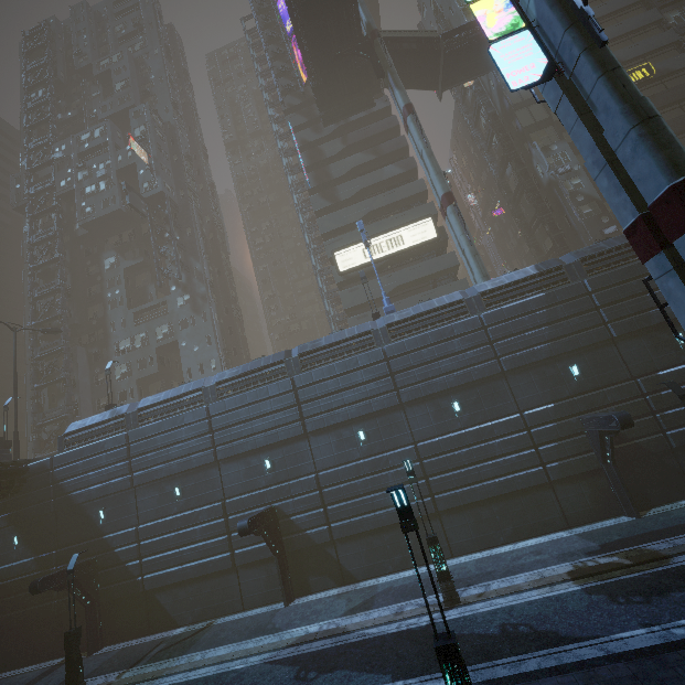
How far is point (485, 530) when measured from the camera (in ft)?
60.2

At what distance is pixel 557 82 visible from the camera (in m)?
10.6

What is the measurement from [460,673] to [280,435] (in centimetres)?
1557

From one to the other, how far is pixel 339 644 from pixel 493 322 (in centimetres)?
1705

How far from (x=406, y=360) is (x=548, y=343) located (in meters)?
7.91

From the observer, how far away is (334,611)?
1629cm

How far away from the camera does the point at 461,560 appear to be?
17.7m

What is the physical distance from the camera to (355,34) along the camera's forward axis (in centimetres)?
3213

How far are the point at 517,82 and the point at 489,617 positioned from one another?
17241mm

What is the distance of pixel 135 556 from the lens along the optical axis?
70.8 ft

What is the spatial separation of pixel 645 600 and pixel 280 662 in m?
12.6

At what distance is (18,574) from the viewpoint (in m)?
22.9

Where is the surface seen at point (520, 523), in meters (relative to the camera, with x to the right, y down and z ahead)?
(9.16, 9.32, 18.12)

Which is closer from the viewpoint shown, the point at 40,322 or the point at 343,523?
the point at 343,523

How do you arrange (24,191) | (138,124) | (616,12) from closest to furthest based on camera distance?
(616,12) → (138,124) → (24,191)

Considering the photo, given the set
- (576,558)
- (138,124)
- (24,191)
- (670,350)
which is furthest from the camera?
(24,191)

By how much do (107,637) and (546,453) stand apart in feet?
89.8

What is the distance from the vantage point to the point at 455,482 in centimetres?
1899

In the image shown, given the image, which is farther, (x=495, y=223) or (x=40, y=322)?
(x=495, y=223)

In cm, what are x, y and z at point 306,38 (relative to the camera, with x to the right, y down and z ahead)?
(-320, -2692, 3128)

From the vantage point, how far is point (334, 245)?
3705 cm

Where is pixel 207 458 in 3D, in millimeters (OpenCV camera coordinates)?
(-8408, 7251, 22128)

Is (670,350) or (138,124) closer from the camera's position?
(670,350)
